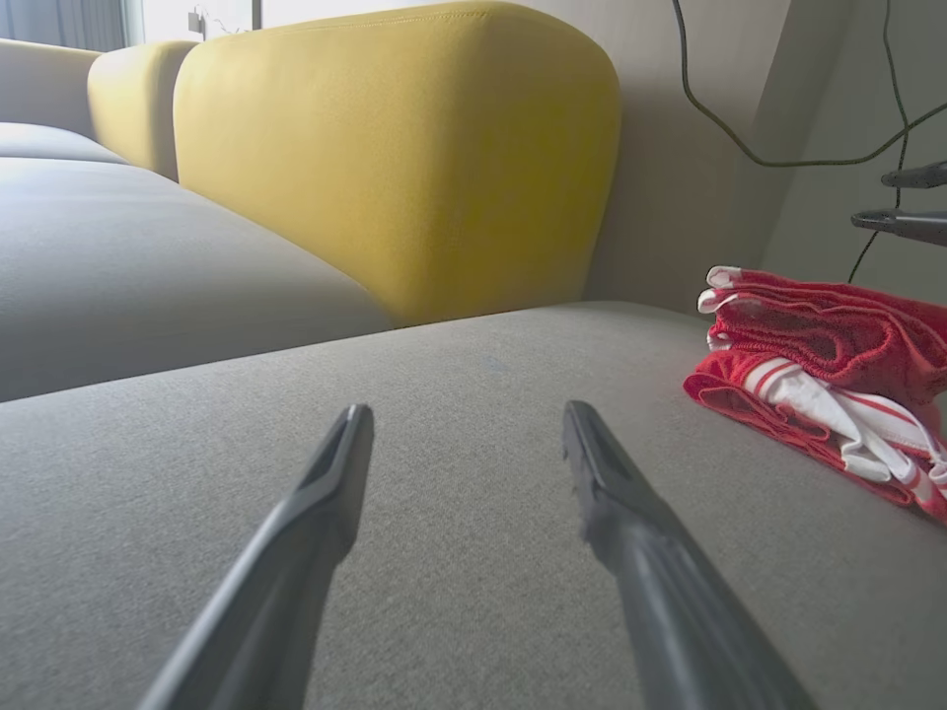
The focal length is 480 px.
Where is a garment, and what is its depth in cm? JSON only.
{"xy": [838, 385], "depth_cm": 28.5}
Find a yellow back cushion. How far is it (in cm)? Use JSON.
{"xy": [397, 148], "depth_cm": 54.5}
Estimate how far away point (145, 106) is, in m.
1.14
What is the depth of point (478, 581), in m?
0.17
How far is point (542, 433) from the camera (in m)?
0.26
